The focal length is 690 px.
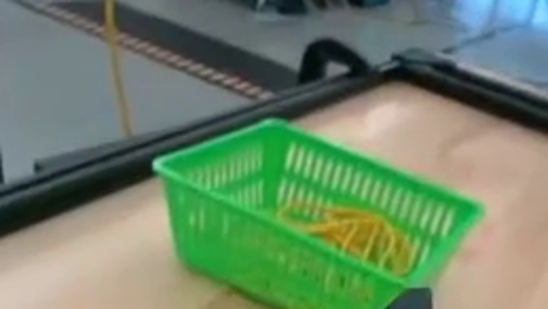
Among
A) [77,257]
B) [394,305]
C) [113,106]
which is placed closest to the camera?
[394,305]

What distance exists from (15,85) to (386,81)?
2.274 meters

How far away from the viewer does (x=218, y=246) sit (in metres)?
0.366

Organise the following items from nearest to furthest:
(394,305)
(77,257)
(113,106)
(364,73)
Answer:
(394,305) < (77,257) < (364,73) < (113,106)

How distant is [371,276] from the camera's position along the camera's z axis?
31.0 cm

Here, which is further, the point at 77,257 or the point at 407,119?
the point at 407,119

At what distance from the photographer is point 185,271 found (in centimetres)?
38.7

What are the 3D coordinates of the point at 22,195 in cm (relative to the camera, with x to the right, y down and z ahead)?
(-13.1, 2.3, 40.5)

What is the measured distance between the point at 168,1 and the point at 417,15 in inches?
68.25

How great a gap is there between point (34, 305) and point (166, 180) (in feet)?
0.274

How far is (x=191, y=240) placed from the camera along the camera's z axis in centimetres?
37.8

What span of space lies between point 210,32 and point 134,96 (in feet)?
3.605

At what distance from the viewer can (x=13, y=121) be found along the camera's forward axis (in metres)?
2.516

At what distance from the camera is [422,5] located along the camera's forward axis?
5.024 m

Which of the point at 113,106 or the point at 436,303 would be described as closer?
the point at 436,303

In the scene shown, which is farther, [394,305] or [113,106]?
[113,106]

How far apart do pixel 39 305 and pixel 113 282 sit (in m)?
0.037

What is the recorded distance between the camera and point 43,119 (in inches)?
100.42

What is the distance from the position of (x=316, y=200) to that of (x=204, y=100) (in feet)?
8.388

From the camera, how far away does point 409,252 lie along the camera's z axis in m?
0.402

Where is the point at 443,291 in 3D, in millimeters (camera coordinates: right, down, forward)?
(102, 83, 402)

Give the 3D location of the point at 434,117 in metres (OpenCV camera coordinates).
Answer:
(0.165, -0.039, 0.693)

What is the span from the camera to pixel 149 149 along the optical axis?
1.579ft
